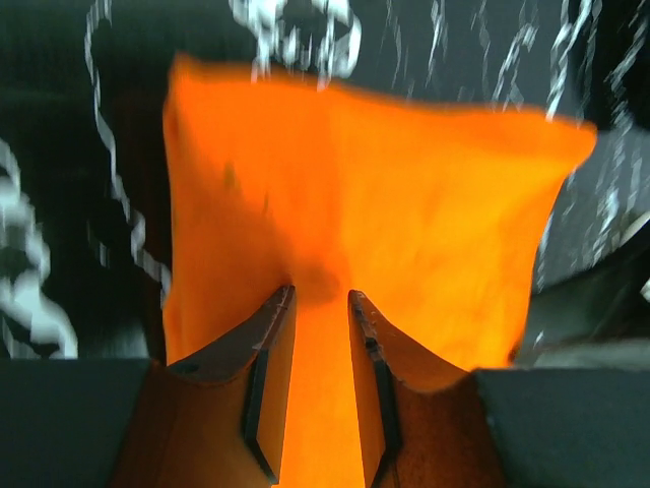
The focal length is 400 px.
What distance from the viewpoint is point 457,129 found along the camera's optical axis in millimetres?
169

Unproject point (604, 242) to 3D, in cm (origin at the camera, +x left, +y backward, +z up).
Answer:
(-27.7, -39.0, 0.5)

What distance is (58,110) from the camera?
116 mm

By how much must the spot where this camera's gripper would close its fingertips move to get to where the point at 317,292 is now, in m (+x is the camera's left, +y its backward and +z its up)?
(0.002, -0.012, 0.001)

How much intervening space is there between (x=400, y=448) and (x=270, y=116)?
115mm

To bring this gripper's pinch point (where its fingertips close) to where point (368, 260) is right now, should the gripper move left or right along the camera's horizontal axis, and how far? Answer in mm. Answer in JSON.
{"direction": "right", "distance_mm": 20}

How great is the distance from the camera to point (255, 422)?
0.070 metres

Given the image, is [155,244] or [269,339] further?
[155,244]

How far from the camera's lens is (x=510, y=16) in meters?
0.227

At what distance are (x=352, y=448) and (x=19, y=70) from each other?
0.640ft

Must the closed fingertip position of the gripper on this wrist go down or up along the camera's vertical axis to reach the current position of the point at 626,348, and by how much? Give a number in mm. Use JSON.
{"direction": "down", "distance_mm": 36}

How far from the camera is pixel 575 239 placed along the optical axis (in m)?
0.348

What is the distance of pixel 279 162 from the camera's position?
143 mm

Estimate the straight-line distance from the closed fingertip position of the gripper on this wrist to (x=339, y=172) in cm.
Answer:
4.9

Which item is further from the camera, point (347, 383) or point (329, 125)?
point (347, 383)

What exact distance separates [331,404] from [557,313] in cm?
19.0

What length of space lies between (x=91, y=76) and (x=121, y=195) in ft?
0.120

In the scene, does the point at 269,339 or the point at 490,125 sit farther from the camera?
the point at 490,125

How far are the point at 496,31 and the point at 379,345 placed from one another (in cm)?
21.4

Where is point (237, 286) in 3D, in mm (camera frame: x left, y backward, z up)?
(34, -150, -14)

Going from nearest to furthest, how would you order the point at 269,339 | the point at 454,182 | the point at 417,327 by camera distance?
the point at 269,339, the point at 454,182, the point at 417,327

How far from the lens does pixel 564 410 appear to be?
0.104 ft

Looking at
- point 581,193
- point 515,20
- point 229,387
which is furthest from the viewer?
point 581,193

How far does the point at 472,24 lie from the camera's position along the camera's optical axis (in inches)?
8.30

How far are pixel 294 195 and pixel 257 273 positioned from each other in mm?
33

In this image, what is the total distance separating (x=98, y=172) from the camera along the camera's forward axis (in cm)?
12.5

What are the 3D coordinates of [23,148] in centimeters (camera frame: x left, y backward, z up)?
(8.8, -11.3, 2.9)
